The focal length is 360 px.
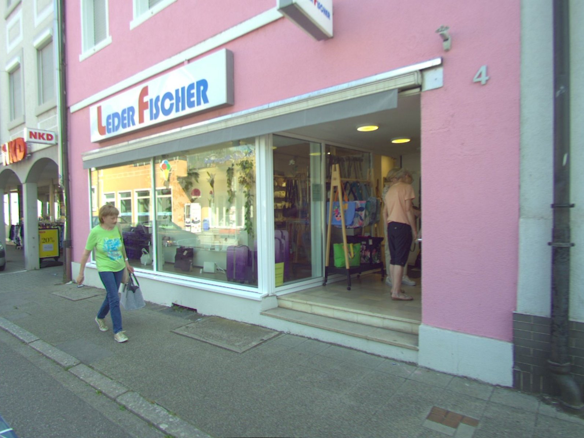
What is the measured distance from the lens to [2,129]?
10951mm

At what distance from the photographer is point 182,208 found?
702 centimetres

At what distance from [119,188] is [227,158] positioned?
3.21 meters

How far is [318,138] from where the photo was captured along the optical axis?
5.42m

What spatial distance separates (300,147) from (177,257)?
312cm

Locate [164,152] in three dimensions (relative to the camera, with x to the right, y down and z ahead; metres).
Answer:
(-2.03, -1.03, 5.66)

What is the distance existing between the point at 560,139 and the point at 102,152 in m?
7.07

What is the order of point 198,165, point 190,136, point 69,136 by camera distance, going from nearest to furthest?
point 190,136
point 198,165
point 69,136

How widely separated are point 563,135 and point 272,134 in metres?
2.93

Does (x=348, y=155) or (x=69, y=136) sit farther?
(x=69, y=136)

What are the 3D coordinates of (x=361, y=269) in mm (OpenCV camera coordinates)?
(1046, 744, 5606)

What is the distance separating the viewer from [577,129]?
2.74 meters

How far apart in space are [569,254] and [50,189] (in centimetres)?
1913

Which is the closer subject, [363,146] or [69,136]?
[363,146]

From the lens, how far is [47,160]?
9.43 meters

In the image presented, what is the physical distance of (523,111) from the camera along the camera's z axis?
3.00m

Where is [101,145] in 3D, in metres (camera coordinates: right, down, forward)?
(-3.89, -1.46, 7.13)

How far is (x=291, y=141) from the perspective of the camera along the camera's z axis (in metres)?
5.67

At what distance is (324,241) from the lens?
6002 millimetres

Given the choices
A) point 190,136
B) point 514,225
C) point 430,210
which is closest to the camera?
point 514,225

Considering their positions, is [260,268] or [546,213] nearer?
[546,213]

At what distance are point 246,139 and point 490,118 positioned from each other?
124 inches

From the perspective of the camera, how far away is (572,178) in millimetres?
2754
